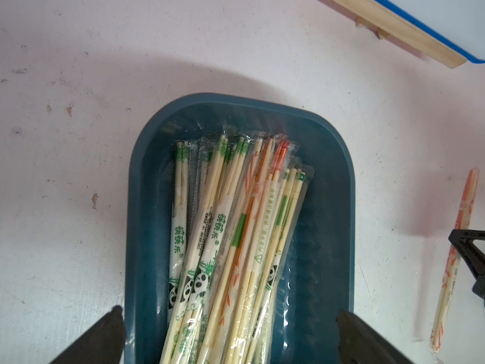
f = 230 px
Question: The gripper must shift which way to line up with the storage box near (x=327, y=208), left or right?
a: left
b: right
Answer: b

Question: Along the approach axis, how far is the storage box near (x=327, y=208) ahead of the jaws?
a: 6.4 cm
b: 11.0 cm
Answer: b

